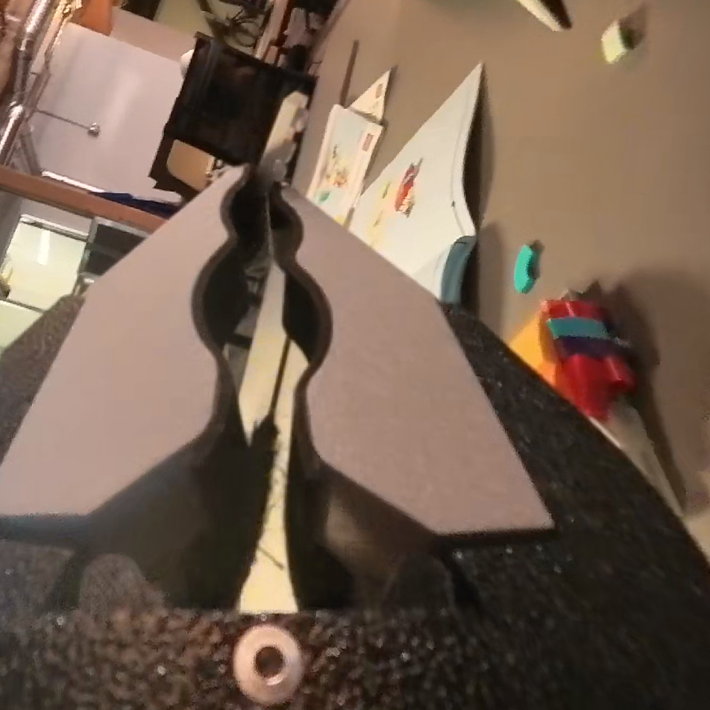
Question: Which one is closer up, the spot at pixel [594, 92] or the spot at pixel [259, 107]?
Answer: The spot at pixel [594, 92]

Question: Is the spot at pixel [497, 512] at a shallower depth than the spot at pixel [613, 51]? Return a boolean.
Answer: True

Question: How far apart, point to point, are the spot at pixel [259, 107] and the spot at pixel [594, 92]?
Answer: 217.3 cm

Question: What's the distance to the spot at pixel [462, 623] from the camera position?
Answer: 6.0 cm

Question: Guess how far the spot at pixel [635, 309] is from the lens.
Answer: 20.7 cm

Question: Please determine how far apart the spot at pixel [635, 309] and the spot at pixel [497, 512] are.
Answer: 15.6 cm

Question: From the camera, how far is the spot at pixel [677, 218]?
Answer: 19.9 cm

